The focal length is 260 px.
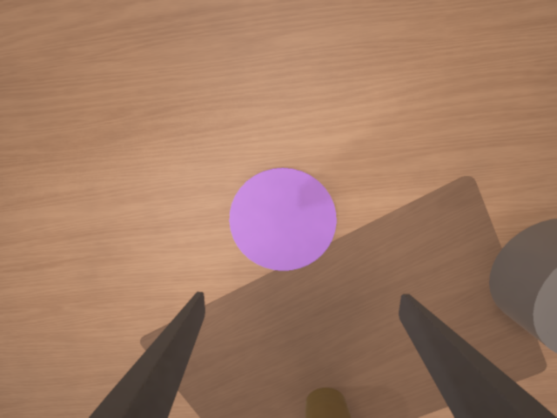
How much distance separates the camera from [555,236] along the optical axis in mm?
219

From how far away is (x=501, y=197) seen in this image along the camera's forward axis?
0.778ft

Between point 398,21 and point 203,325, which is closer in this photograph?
point 398,21

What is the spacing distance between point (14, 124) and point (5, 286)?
0.176 m

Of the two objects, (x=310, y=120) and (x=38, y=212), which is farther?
(x=38, y=212)

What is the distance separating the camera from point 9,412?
326 mm

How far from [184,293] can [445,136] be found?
0.962ft

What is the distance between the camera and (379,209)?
0.800 feet

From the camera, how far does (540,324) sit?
0.703 feet

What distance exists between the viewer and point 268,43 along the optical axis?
21.2 centimetres

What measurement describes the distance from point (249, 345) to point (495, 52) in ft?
1.164

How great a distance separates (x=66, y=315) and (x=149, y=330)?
0.303 ft

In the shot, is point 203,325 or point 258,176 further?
point 203,325

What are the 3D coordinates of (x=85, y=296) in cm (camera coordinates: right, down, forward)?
(-20.8, 9.4, 27.9)

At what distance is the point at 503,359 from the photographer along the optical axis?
11.06 inches

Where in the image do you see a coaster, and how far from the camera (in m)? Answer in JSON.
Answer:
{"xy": [283, 219], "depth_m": 0.245}

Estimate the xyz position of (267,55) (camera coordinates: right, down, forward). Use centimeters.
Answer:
(-0.9, -12.7, 21.4)

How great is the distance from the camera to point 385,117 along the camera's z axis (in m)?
0.223
